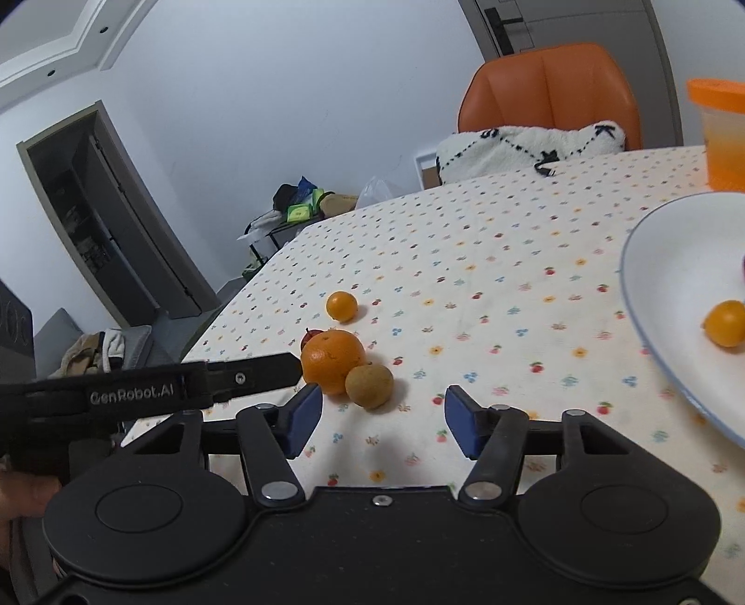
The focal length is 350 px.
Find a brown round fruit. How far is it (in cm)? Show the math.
Position in the image: (369, 385)
Opposite edges: (348, 395), (393, 377)
Size in pixels = √((393 − 348)² + (395 − 377)²) = 48 px
Real size ≈ 2.8 cm
Distance = focal length × real size / size in pixels = 350 × 2.8 / 48 = 20.4 cm
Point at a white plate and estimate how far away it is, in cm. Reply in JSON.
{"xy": [666, 279], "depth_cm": 15.2}
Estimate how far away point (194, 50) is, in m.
1.46
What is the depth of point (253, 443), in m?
0.07
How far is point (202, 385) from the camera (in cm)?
12.9
